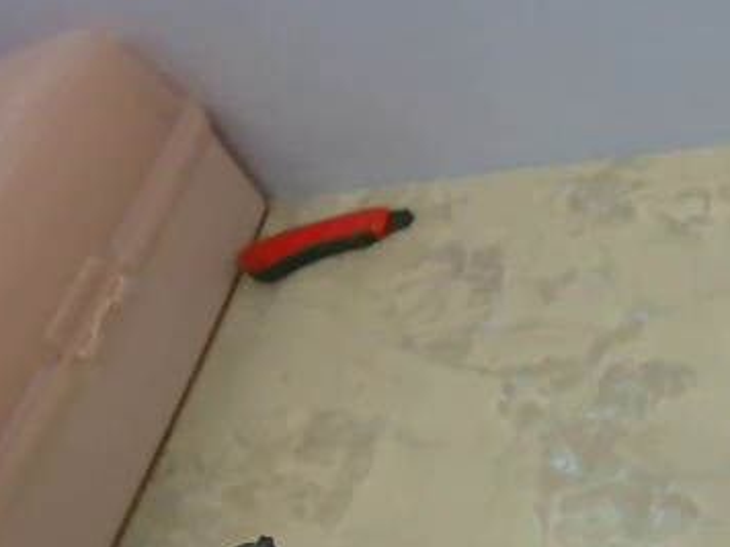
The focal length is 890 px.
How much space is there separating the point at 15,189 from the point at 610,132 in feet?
1.315

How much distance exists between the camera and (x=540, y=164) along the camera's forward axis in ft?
2.190

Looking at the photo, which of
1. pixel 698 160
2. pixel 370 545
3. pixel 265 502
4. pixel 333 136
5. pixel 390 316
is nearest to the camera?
pixel 370 545

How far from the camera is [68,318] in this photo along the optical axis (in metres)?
0.654

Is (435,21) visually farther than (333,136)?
No

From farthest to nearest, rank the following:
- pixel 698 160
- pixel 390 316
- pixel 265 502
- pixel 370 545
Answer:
pixel 390 316 > pixel 265 502 > pixel 698 160 > pixel 370 545

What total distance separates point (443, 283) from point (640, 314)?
0.165m

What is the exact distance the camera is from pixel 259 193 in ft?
2.745

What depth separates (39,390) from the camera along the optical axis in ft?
2.069

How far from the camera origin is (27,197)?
2.145ft

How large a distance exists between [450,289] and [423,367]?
6.5 cm

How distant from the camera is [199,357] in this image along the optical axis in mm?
756

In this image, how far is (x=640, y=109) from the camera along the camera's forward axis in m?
0.584

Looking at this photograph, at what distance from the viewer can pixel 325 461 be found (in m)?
0.608

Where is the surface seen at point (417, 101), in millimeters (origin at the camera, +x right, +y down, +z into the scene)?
(41, -126, 670)

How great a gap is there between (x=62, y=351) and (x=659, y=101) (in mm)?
433

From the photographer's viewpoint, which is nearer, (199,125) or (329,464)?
(329,464)

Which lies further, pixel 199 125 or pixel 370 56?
pixel 199 125

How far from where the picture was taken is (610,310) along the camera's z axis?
54.1 cm

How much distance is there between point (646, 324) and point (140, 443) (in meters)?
0.388

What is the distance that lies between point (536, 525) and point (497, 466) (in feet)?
0.167

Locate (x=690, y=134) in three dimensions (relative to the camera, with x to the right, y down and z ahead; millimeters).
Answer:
(218, -95, 579)

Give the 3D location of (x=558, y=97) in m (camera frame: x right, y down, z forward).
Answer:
(0.133, -0.121, 0.607)
